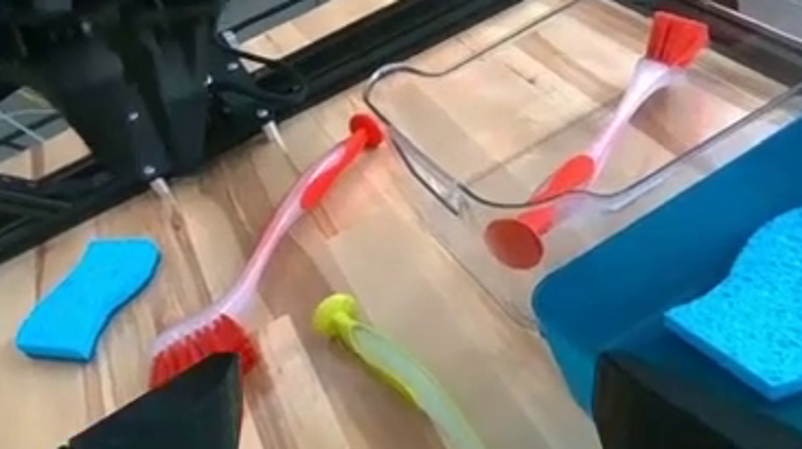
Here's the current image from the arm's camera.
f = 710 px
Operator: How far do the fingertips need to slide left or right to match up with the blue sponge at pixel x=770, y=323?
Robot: 18.0 cm right.
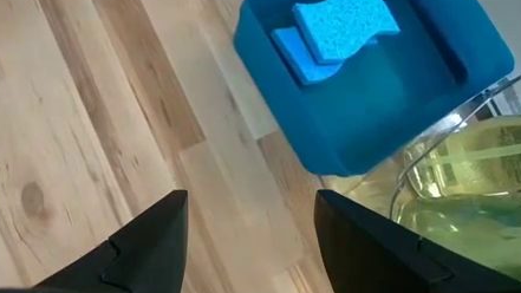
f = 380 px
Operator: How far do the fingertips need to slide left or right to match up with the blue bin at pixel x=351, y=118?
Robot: 12.7 cm right.
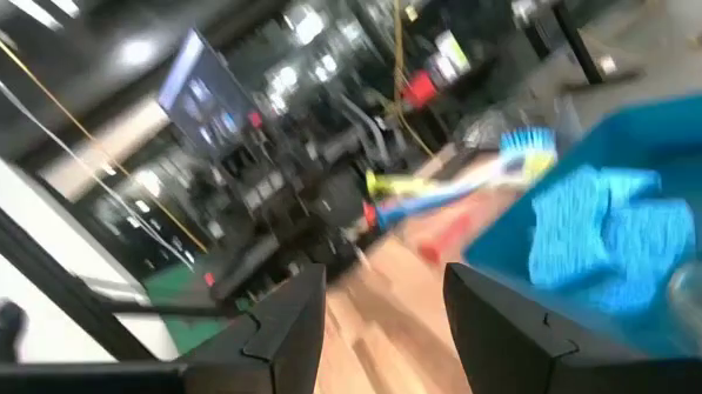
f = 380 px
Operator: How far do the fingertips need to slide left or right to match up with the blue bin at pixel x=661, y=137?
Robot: 30.6 cm right.
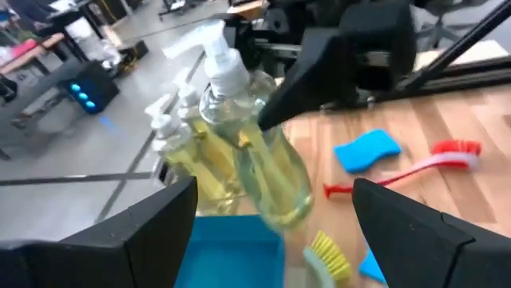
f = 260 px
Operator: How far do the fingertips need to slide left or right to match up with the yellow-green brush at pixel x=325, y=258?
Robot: 8.8 cm right.
